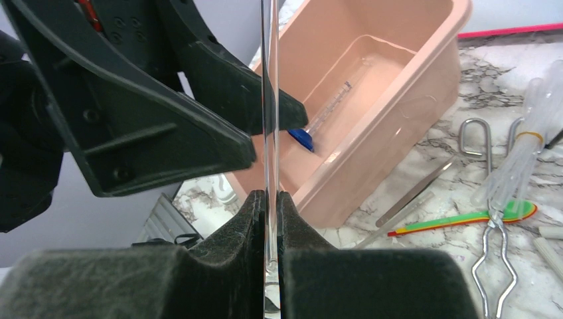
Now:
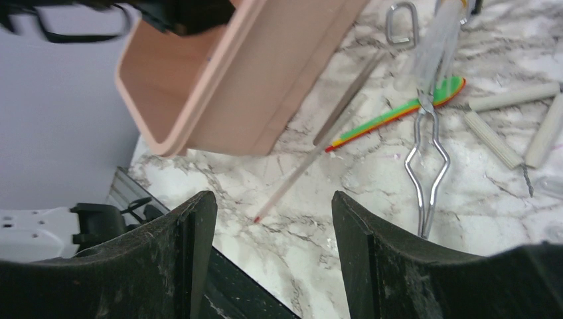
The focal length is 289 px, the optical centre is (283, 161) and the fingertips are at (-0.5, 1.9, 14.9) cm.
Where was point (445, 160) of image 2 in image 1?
[513, 278]
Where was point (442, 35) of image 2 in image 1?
[520, 166]
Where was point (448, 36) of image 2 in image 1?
[525, 167]
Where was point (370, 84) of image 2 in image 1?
[438, 184]
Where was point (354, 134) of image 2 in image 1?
[419, 227]
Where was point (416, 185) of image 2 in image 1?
[481, 293]
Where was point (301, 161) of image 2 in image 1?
[362, 238]
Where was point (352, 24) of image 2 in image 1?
[430, 127]
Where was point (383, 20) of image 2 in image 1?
[456, 129]
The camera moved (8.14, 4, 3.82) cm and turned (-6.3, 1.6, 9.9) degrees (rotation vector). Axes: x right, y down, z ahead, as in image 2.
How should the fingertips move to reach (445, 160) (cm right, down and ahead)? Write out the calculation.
In image 1: (513, 278)
Lens distortion: small
Without the rotation = (513, 278) rotated by (6.3, -1.6, -9.9) degrees = (507, 203)
Parallax in x = 507 − 445 = 62 px
Pixels from centre = 507 − 283 = 224 px
Depth = (focal length × move right − pixels from centre × move ahead) ÷ parallax = (289 × 8.14 − 224 × 3.82) ÷ 62 = (2352.46 − 855.68) ÷ 62 = 1496.78 ÷ 62 = 24.1 cm
Right of the camera = (x − centre x) × depth ÷ focal length = (445 − 283) × 24.1 ÷ 289 = 13.5 cm
Down from the camera = (y − centre y) × depth ÷ focal length = (160 − 161) × 24.1 ÷ 289 = -0.1 cm
From the fingertips = (right, down, depth) − fingertips = (13.5, -0.1, 24.1) − (-0.5, 1.9, 14.9) = (14.0, -2.0, 9.2) cm
Is that point where the fingertips would close? no
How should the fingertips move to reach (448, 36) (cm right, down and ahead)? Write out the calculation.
In image 1: (525, 167)
Lens distortion: small
Without the rotation = (525, 167) rotated by (6.3, -1.6, -9.9) degrees = (509, 95)
Parallax in x = 509 − 448 = 61 px
Pixels from centre = 509 − 283 = 226 px
Depth = (focal length × move right − pixels from centre × move ahead) ÷ parallax = (289 × 8.14 − 226 × 3.82) ÷ 61 = (2352.46 − 863.32) ÷ 61 = 1489.14 ÷ 61 = 24.4 cm
Right of the camera ≈ 14.1 cm
Down from the camera ≈ -10.7 cm
From the fingertips = (right, down, depth) − fingertips = (14.1, -10.7, 24.4) − (-0.5, 1.9, 14.9) = (14.6, -12.6, 9.5) cm
Is that point where the fingertips would close? no
